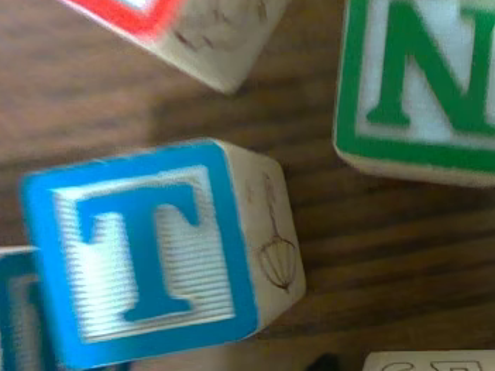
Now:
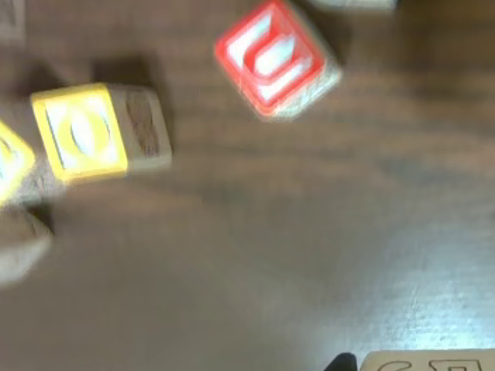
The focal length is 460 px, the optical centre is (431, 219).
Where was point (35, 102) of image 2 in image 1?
out of view
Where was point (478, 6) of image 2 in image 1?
[282, 356]
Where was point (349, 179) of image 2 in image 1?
out of view
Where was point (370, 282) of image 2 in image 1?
out of view
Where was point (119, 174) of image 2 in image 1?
out of view
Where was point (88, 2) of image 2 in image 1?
out of view
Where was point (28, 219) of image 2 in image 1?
out of view
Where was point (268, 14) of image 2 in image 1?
out of view
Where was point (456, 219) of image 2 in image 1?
out of view
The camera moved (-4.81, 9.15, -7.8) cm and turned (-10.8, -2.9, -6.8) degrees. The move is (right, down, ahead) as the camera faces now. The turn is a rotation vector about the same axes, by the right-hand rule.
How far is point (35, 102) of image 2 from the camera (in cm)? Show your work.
Same point in image 1: out of view, so can't triangulate
Estimated depth ≈ 16.4 cm
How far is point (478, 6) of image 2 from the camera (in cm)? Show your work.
Same point in image 1: (282, 356)
Lens distortion: small
Without the rotation = (282, 356) rotated by (10.8, 2.9, 6.8) degrees = (302, 248)
Disparity in y = 248 - 6 = 242 px
Pixels from centre = 248 - 219 = 29 px
Depth = (focal length * move down - pixels from centre * move ahead) / disparity = (460 * 9.15 - 29 * (-7.8)) / 242 = (4209 - (-226.2)) / 242 = 4435.2 / 242 = 18.3 cm
